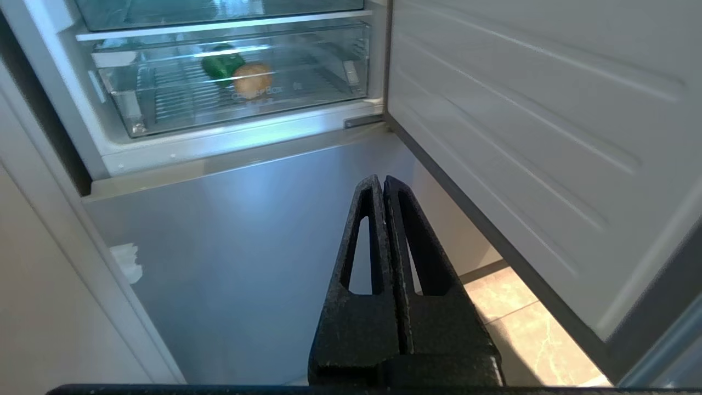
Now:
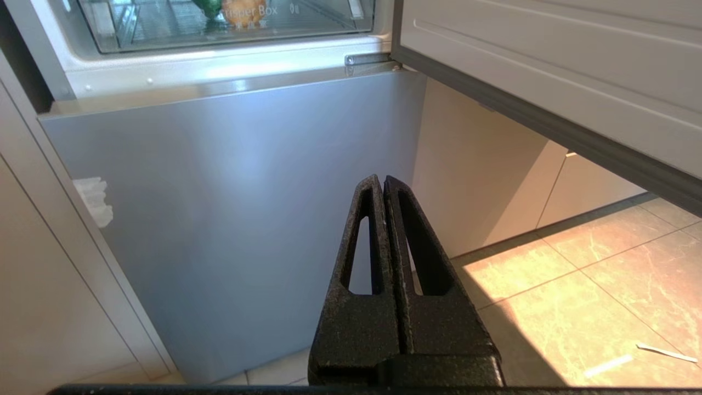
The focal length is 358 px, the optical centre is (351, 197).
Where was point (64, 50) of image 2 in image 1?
[101, 136]
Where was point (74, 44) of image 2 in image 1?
[108, 130]
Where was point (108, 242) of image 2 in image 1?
[137, 294]
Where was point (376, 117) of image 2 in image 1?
[373, 173]
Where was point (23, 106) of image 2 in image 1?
[65, 183]
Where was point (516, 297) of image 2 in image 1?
[510, 316]
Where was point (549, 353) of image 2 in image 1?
[541, 371]
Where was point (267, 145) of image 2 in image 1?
[277, 204]
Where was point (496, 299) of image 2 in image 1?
[490, 319]
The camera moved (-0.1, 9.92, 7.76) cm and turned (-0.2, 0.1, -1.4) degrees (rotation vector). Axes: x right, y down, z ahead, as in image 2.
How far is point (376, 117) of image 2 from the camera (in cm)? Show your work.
In image 1: (373, 173)
Lens distortion: small
Corrected for the turn = (373, 173) rotated by (0.2, -0.1, 1.4) degrees = (373, 172)
Disparity in y = 172 - 117 = 55 px
Pixels from centre = 172 - 197 = -25 px
Depth = (focal length · move down - pixels from centre · move ahead) / disparity = (358 · 9.92 - (-25) · 7.76) / 55 = (3551.36 - (-194)) / 55 = 3745.36 / 55 = 68.1 cm
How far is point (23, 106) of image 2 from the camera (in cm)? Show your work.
In image 1: (65, 183)
Lens distortion: small
Corrected for the turn = (65, 183) rotated by (0.2, -0.1, 1.4) degrees = (64, 175)
Disparity in y = 175 - 106 = 69 px
Pixels from centre = 175 - 197 = -22 px
Depth = (focal length · move down - pixels from centre · move ahead) / disparity = (358 · 9.92 - (-22) · 7.76) / 69 = (3551.36 - (-170.72)) / 69 = 3722.08 / 69 = 53.9 cm
